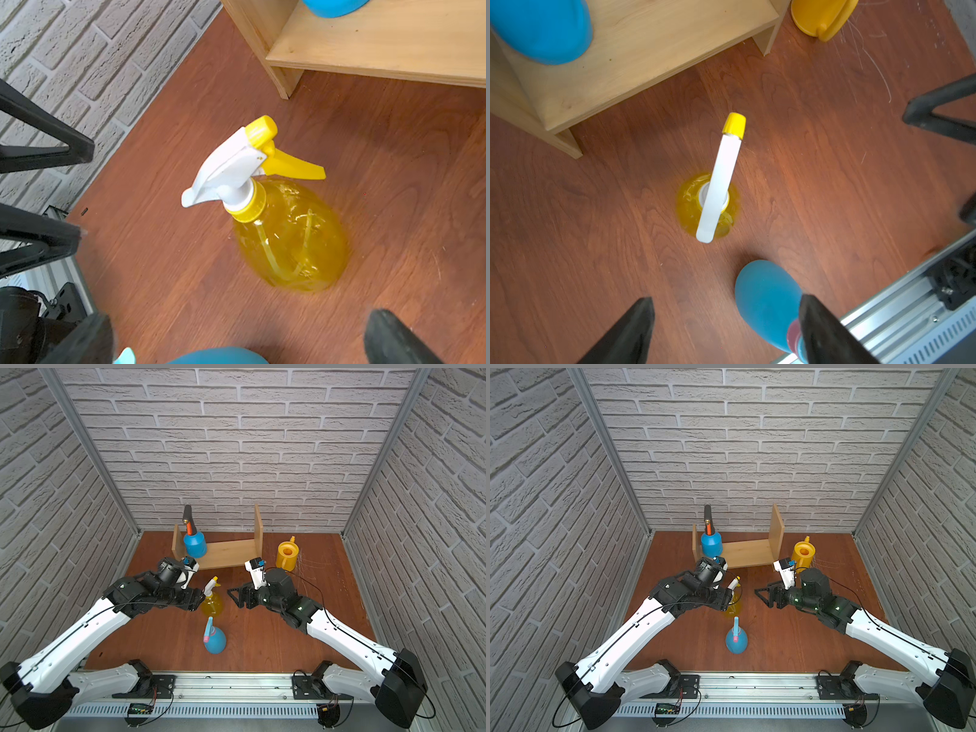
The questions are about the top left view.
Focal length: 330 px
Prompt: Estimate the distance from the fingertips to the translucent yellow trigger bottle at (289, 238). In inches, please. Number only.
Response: 6.8

